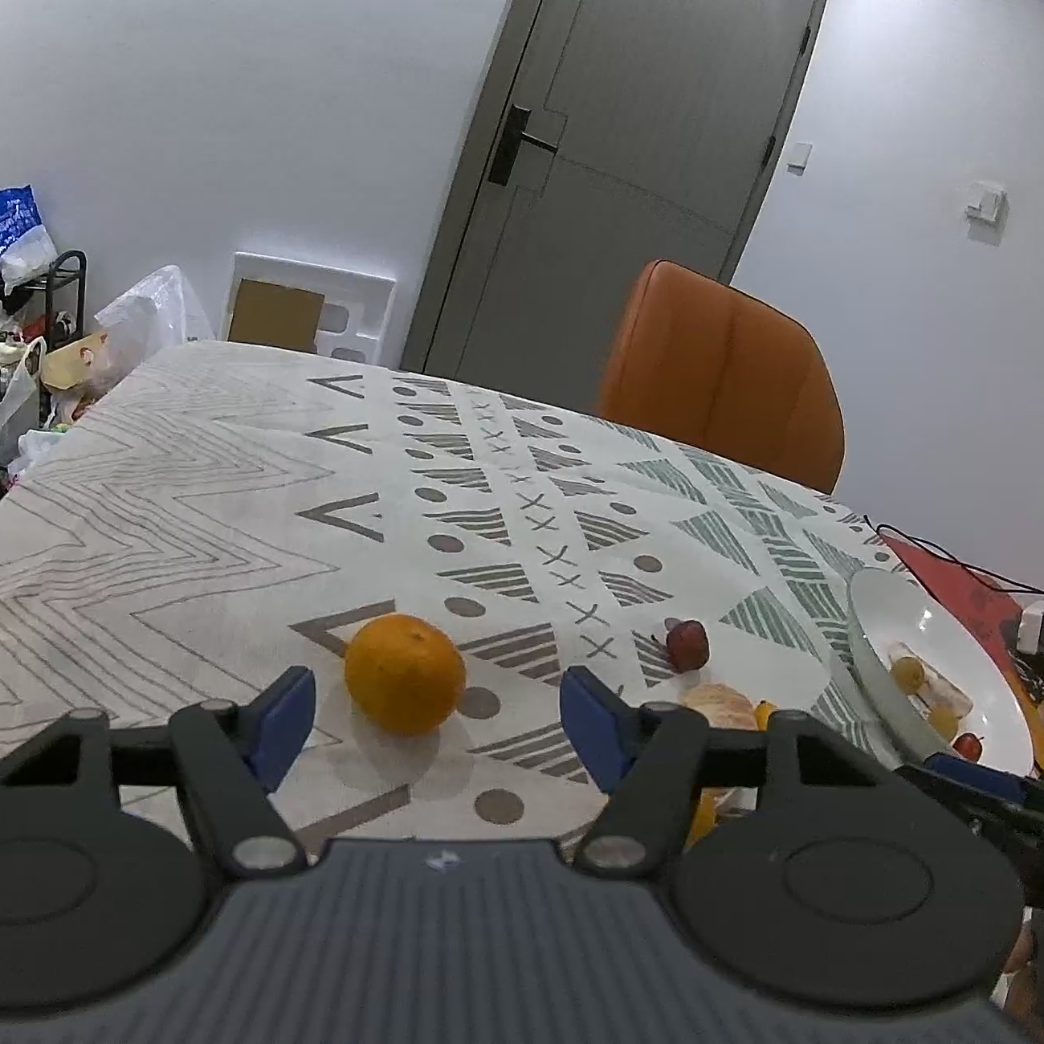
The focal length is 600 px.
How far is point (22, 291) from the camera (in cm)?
128.9
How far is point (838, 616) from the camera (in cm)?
36.4
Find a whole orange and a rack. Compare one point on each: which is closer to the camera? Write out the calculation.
Whole orange: at (405, 674), depth ≈ 19.3 cm
Rack: at (5, 322), depth ≈ 126.8 cm
Compare the depths: 19.3 < 126.8
Closer to the camera: whole orange
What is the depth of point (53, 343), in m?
1.363
